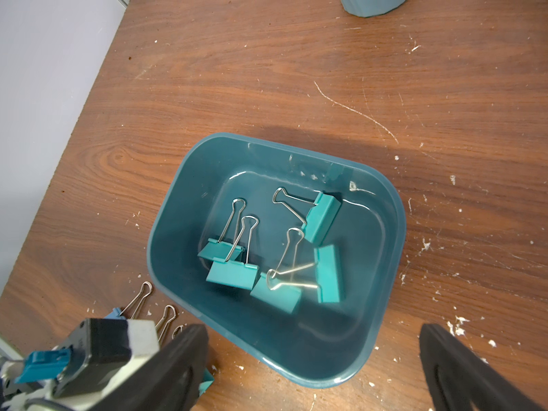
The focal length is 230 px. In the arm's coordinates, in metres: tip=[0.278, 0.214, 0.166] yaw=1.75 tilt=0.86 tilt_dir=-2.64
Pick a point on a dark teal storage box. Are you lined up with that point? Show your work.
Dark teal storage box: at (314, 346)
Going straight down, the gripper lands at: (355, 313)
Gap right in the picture ≈ -0.040 m
Gap up in the picture ≈ -0.027 m
Picture right, in the arm's axes = (cos(yaw), sin(yaw)) = (cos(1.75), sin(1.75)) = (-0.178, 0.984)
Picture up, in the arm's axes = (-sin(yaw), cos(yaw)) = (-0.984, -0.178)
Move = gap right × picture right + gap up × picture up = -0.040 × (-0.178, 0.984) + (-0.027) × (-0.984, -0.178) = (0.034, -0.035) m
Goal = tip + move = (0.278, 0.214) + (0.034, -0.035) = (0.312, 0.179) m
Length of the move = √(0.034² + (-0.035)²) = 0.049 m
Lined up (within 0.02 m)? 0.049 ≥ 0.02, so no
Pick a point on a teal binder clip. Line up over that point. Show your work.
Teal binder clip: at (237, 274)
Going straight down, the gripper lands at: (355, 313)
Gap right in the picture ≈ -0.125 m
Gap up in the picture ≈ 0.035 m
Picture right, in the arm's axes = (cos(yaw), sin(yaw)) = (cos(1.75), sin(1.75)) = (-0.178, 0.984)
Picture up, in the arm's axes = (-sin(yaw), cos(yaw)) = (-0.984, -0.178)
Move = gap right × picture right + gap up × picture up = -0.125 × (-0.178, 0.984) + 0.035 × (-0.984, -0.178) = (-0.012, -0.129) m
Goal = tip + move = (0.278, 0.214) + (-0.012, -0.129) = (0.266, 0.085) m
Length of the move = √((-0.012)² + (-0.129)²) = 0.130 m
Already lined up (within 0.02 m)? 0.130 ≥ 0.02, so no
